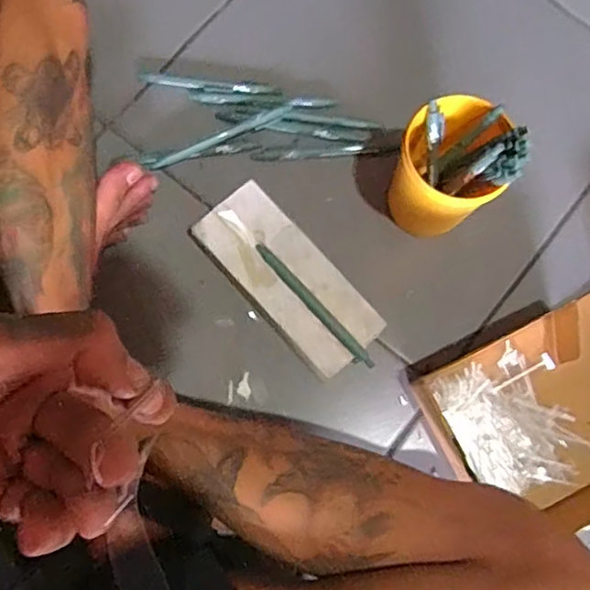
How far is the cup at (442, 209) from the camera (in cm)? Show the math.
Opposite edges: (444, 96), (444, 233)
Real size ≈ 12.2 cm
Apparent size = 233 - 96 = 137 px
Focal length ≈ 600 px
Depth = focal length * real size / apparent size = 600 * 12.2 / 137 = 53.4 cm
